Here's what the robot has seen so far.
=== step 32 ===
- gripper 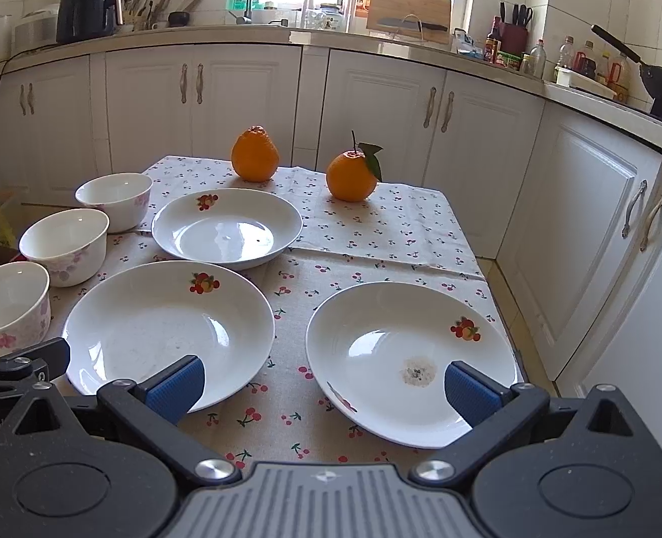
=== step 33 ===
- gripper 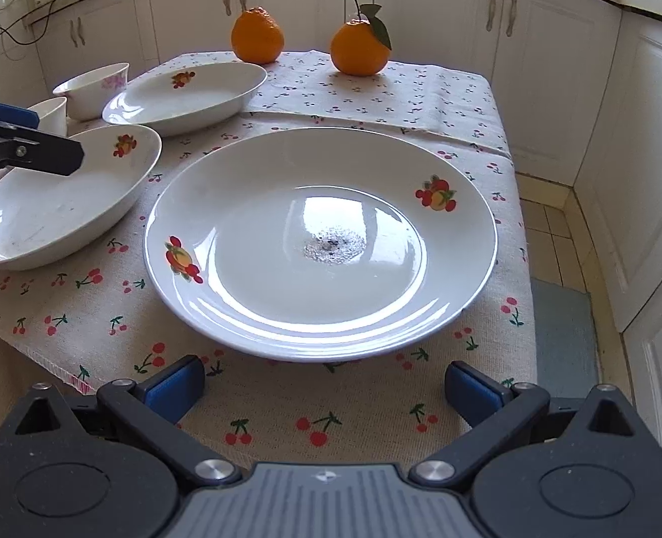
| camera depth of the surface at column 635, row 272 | 65.0 centimetres |
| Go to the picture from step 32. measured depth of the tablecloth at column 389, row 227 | 54.5 centimetres |
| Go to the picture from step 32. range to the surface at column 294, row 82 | 111.1 centimetres |
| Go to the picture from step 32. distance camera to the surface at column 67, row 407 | 6.5 centimetres |
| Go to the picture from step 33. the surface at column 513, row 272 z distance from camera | 20.0 centimetres |
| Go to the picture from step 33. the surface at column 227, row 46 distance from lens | 111.4 centimetres |
